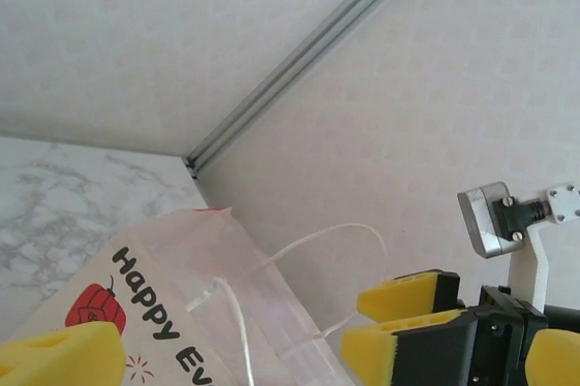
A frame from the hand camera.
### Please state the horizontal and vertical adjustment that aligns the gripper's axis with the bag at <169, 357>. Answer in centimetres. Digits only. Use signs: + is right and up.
-10.1, -12.9

